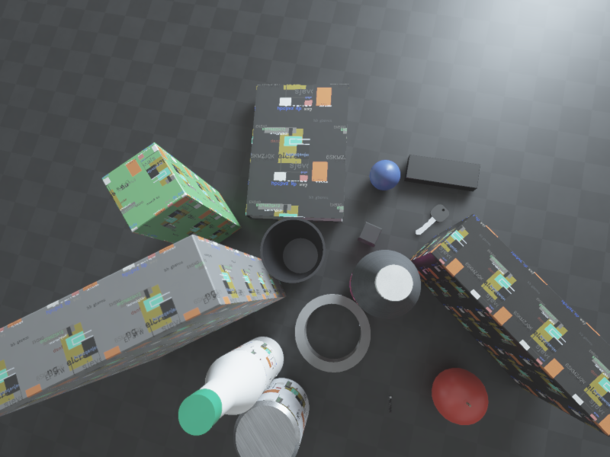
1. what depth is the point at column 528, row 360 at
[inches]
about 14 inches
2. Which is closer to the camera if you compare the point at column 256, row 209 and the box near column 130, row 319?
the box near column 130, row 319
3. How much farther from the viewer is the key near column 435, row 216 than the bottle near column 386, row 284, in inches?
about 8 inches
4. Let me know the depth of the point at column 229, row 227. [inches]
about 20 inches
5. Is the point at column 211, row 383 nearer than 8 inches to the camera or not?
no
6. From where the camera sits, does the point at column 262, row 397 lie nearer than the point at column 44, row 296?
yes
